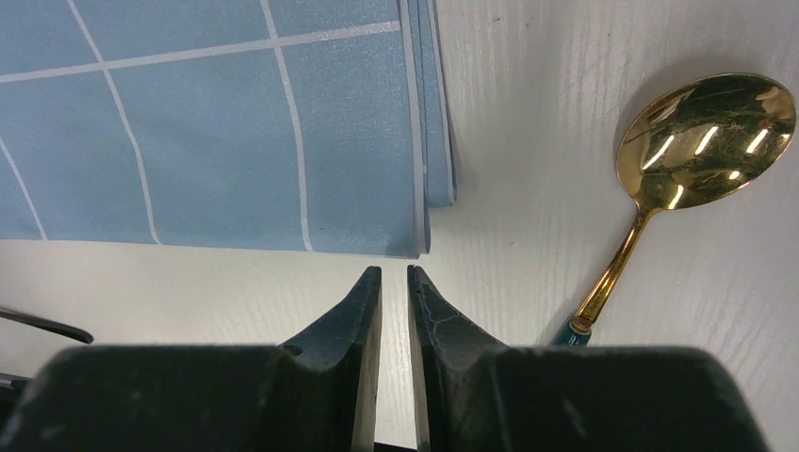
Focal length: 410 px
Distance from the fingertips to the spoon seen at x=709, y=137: 10.4 cm.
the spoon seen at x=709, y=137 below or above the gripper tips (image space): Above.
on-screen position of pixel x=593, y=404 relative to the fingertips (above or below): Below.
